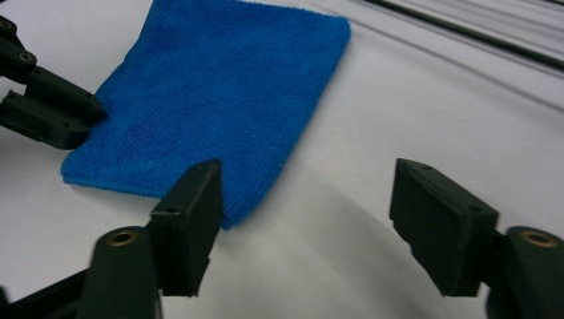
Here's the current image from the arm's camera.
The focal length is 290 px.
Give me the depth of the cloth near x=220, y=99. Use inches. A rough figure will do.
7 in, roughly.
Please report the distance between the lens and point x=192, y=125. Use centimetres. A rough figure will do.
It's 17 cm away.
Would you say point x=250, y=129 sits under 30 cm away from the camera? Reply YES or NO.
YES
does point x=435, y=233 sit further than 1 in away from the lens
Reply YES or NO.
YES
